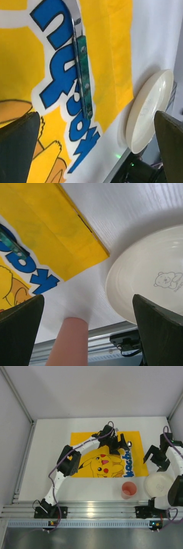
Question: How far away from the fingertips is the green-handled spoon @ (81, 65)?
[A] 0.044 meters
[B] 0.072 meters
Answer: [B]

